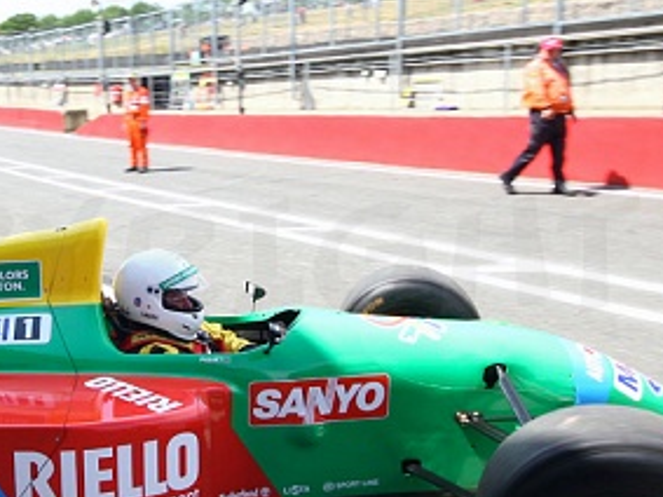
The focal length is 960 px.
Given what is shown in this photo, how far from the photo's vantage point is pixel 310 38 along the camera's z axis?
2421cm

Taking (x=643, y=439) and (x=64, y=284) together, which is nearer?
(x=643, y=439)

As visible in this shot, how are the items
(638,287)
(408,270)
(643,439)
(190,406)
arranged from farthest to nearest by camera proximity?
1. (638,287)
2. (408,270)
3. (190,406)
4. (643,439)

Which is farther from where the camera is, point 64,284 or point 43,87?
point 43,87

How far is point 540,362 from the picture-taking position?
141 inches

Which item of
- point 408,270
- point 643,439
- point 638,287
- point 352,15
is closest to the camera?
point 643,439

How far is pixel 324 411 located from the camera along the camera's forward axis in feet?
11.3

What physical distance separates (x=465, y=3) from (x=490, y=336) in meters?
16.6

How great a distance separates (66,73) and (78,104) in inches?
113

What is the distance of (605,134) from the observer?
13.1 metres

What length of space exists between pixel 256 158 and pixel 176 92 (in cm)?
1153

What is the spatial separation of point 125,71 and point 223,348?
32.1 m

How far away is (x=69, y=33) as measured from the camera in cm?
3886

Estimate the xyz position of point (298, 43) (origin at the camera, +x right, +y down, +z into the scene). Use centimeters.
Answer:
(-90, -518, 2463)

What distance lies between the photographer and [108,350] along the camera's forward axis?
3.36 metres

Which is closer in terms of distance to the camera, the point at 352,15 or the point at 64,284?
the point at 64,284

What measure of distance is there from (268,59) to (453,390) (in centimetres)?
2337

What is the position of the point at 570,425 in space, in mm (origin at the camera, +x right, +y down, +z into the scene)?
(614, 469, 2700)

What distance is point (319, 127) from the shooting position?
18.5 m

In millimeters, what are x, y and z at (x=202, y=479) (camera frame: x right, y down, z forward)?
(-423, 753, 3107)

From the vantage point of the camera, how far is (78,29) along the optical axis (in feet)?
124

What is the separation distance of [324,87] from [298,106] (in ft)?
3.11

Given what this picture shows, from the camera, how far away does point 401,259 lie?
8458 millimetres
